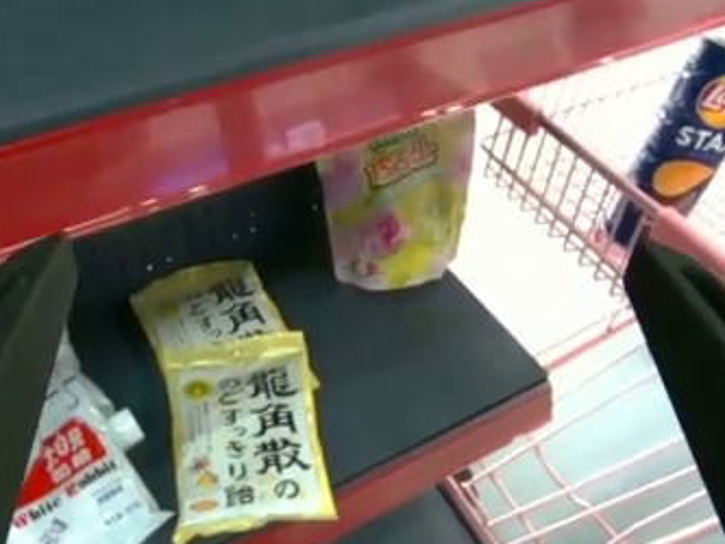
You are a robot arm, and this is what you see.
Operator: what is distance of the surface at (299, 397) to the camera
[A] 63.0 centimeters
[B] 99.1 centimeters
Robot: A
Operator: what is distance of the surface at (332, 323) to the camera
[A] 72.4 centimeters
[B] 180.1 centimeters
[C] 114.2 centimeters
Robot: A
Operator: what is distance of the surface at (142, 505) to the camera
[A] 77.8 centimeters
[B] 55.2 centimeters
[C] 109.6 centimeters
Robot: B
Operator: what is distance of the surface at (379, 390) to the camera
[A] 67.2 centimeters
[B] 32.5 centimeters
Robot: A
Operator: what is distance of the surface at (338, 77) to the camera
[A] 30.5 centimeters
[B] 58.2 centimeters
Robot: A
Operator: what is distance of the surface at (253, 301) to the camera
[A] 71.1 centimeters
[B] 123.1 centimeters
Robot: A
